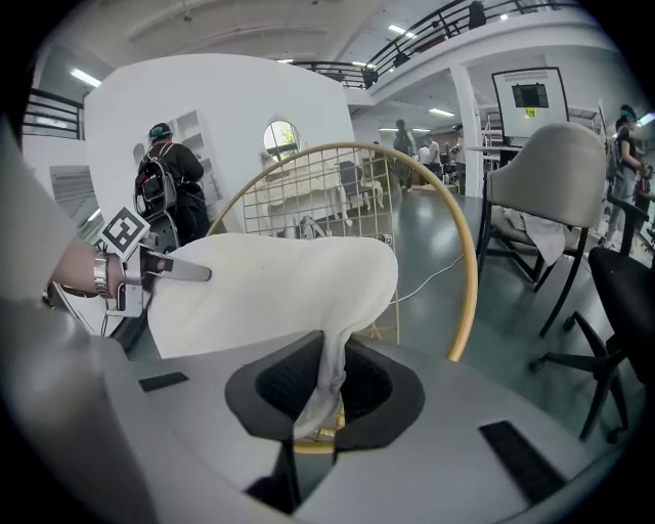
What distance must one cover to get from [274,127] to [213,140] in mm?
728

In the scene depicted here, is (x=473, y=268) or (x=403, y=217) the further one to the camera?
(x=403, y=217)

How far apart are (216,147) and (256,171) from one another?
54.9 cm

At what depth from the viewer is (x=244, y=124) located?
4.319 ft

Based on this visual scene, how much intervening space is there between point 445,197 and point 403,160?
99 mm

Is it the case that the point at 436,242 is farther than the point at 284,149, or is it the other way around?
the point at 284,149

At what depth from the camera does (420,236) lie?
1.33m

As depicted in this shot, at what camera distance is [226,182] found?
1488mm

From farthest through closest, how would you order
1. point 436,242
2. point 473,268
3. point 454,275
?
point 436,242, point 454,275, point 473,268

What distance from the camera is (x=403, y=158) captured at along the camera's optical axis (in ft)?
0.69

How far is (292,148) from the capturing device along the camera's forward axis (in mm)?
1651

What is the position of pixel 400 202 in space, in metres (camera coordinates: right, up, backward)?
(1.246, 0.970, -2.516)

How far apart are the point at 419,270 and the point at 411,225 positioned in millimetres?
839

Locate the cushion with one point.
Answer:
(266, 287)

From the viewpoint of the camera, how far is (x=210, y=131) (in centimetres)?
119.0

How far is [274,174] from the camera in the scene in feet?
4.73

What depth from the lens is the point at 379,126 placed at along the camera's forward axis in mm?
4183

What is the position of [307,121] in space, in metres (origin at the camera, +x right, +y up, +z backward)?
(-0.285, 1.718, -1.581)
